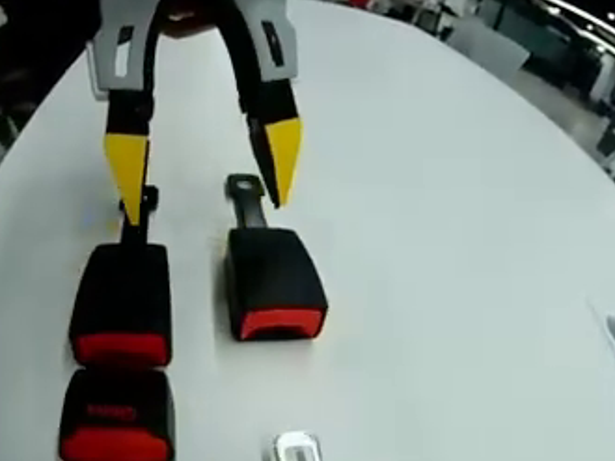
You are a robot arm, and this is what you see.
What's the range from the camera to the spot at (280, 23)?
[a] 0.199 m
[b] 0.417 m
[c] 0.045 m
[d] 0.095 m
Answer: [a]
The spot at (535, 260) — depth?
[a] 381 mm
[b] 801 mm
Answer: [a]
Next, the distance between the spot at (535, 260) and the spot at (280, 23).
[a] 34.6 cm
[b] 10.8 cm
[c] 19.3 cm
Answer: [a]
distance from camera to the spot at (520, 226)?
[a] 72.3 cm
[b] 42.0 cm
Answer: [b]
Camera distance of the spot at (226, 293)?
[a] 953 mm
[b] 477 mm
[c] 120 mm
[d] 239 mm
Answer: [d]
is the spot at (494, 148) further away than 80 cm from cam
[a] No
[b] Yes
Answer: [a]
